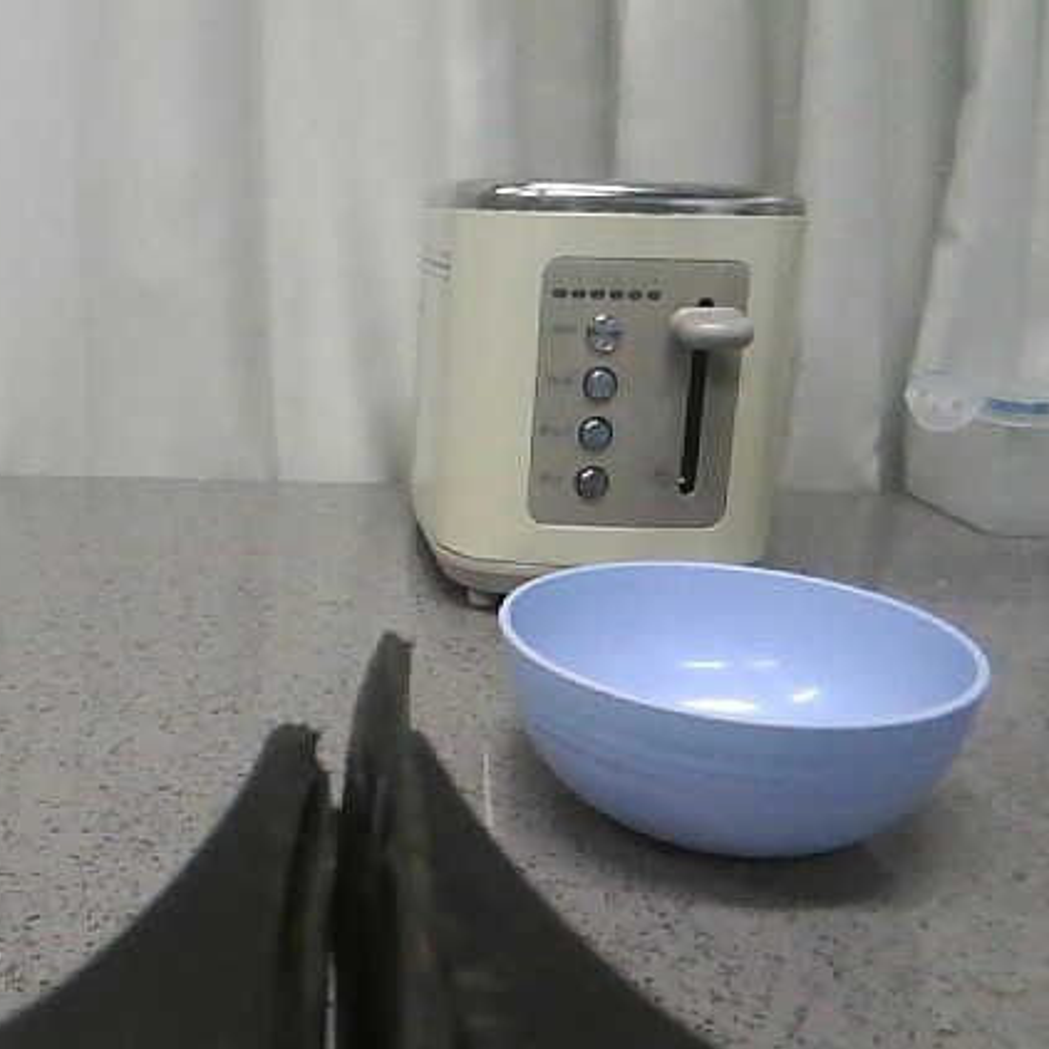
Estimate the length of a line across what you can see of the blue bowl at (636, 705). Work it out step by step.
True size ≈ 11.4 cm
Edges: (511, 682), (963, 739)
Apparent size = √((963 − 511)² + (739 − 682)²) = 456 px
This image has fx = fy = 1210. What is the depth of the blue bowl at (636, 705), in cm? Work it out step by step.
Distance from the camera = focal length × true size / apparent size = 1210 × 11.4 / 456 = 30.2 cm
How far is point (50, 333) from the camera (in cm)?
75.0
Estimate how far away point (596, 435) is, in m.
0.498
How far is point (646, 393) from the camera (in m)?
0.493
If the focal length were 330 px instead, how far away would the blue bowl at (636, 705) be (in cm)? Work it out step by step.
Distance from the camera = focal length × true size / apparent size = 330 × 11.4 / 456 = 8.2 cm
